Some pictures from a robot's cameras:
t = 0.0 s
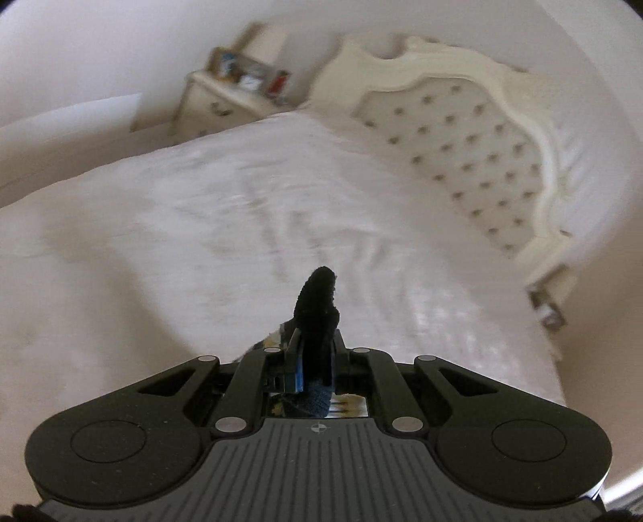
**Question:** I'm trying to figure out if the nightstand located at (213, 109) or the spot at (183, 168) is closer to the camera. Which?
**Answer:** The spot at (183, 168)

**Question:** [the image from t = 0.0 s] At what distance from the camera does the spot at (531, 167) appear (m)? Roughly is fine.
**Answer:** 1.28 m

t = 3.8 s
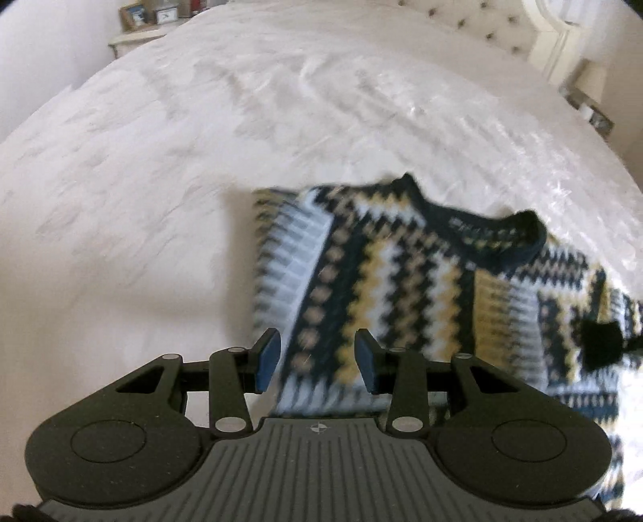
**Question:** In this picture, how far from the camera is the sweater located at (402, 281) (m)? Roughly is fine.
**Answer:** 0.24 m

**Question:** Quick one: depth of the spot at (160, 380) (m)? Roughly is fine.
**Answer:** 0.08 m

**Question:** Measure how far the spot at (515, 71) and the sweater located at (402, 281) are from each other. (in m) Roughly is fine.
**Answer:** 1.23 m

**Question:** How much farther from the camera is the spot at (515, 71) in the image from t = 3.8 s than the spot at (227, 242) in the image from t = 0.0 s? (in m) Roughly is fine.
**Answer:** 0.30 m

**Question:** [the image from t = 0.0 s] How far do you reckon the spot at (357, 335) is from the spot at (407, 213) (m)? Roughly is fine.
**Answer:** 0.70 m

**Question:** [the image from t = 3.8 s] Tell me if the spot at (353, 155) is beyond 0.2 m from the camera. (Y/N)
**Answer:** Y

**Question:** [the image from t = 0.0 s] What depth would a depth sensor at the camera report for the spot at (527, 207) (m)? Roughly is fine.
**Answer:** 1.41 m

